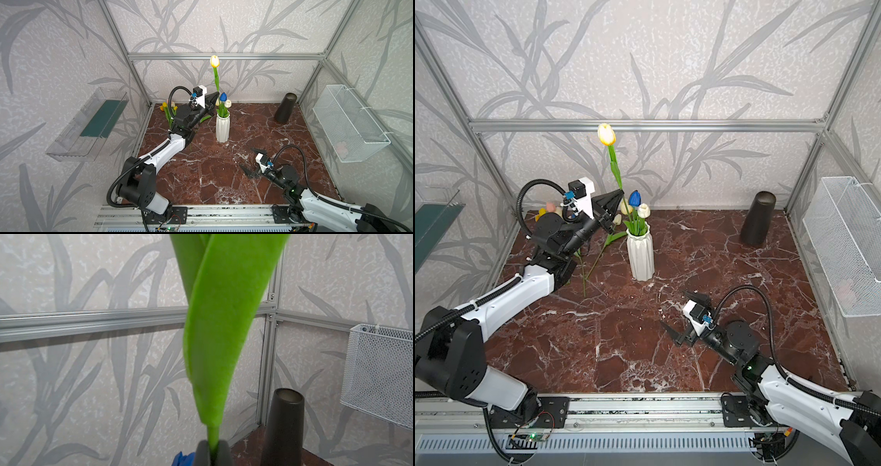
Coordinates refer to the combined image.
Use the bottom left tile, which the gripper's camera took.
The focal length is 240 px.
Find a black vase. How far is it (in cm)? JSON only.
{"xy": [282, 441], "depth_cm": 54.6}
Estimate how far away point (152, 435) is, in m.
0.55
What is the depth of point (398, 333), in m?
0.57
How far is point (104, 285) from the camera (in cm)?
42.2
